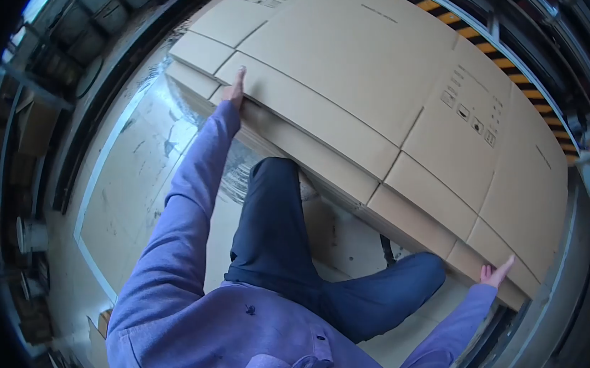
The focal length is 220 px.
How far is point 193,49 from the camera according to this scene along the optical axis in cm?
58.4

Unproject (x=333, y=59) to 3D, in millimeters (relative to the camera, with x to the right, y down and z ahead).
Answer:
(99, -339, 519)

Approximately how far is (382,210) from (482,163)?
1.104 ft

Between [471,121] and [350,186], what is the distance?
1.370ft

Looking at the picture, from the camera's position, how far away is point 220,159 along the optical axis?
0.40m

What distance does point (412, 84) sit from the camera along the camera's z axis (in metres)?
0.49

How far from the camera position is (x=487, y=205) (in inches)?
16.94

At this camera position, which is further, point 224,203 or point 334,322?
point 224,203

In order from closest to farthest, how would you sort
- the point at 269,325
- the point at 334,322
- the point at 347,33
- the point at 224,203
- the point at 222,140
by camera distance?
1. the point at 269,325
2. the point at 222,140
3. the point at 334,322
4. the point at 347,33
5. the point at 224,203

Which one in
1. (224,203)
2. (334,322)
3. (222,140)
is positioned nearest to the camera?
(222,140)

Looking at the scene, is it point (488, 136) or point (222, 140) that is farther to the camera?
point (488, 136)

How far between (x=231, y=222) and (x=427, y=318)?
91.0 cm

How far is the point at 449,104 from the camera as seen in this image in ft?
1.55

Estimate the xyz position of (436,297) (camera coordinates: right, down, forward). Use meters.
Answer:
(0.567, 0.475, 0.666)

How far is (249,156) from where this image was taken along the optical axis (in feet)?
2.70

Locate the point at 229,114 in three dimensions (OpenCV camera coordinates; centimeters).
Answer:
(-14.5, -15.0, 44.8)

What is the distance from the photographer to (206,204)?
0.31 meters

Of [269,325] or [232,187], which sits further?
[232,187]

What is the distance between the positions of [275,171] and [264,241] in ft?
0.60

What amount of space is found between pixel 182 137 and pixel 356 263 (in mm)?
877

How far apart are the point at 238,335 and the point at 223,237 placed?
2.009ft

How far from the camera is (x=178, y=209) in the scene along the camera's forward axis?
272 mm

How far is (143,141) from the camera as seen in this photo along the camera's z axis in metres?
0.86
